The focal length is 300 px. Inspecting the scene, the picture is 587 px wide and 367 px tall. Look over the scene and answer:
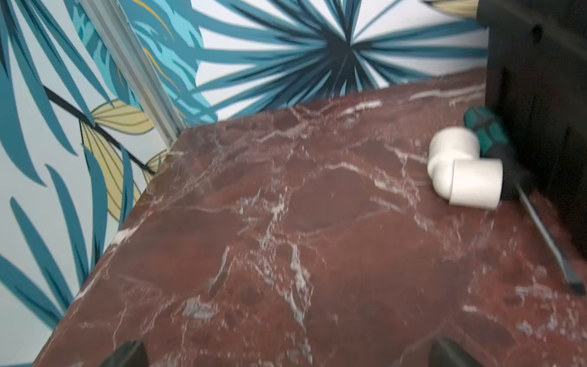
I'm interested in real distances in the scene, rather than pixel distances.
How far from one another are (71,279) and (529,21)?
18.63 inches

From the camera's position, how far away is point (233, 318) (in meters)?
0.23

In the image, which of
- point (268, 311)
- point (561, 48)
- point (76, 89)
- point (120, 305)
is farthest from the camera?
point (76, 89)

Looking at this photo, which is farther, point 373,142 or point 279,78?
point 279,78

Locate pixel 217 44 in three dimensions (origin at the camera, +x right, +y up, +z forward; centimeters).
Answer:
(-11.3, 19.1, 43.8)

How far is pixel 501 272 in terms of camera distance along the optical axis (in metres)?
0.20

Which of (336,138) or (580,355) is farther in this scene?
(336,138)

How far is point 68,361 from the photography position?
0.24 m

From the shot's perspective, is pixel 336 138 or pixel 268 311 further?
pixel 336 138

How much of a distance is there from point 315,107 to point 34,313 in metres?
0.39

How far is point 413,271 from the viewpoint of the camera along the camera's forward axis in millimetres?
217

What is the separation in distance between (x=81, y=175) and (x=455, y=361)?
0.42m

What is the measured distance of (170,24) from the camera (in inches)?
16.78

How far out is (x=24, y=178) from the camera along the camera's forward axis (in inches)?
12.04

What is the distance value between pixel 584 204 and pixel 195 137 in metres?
0.43

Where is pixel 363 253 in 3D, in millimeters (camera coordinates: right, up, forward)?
(54, -52, 239)

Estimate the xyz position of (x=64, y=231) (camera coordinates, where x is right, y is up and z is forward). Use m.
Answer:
(-0.265, -0.052, 0.342)

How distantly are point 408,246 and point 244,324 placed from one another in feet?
0.44

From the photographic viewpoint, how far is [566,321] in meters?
0.17

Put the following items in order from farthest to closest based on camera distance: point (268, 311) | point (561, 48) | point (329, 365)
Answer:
point (268, 311), point (329, 365), point (561, 48)

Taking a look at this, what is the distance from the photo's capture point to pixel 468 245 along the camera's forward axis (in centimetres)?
22.0

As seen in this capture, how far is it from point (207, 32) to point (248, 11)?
0.07 meters

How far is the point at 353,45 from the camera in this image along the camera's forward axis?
0.42 metres
